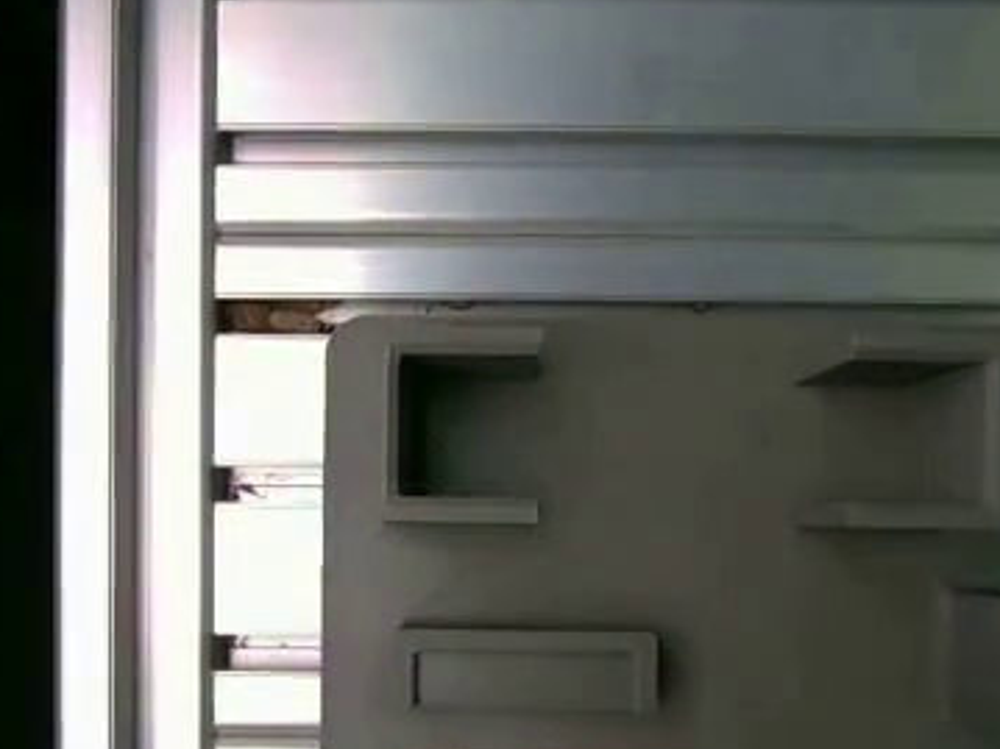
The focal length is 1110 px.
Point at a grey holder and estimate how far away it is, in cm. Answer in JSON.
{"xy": [920, 407], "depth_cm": 24.7}
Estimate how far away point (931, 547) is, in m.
0.253
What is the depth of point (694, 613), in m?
0.253
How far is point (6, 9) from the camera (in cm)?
106.5
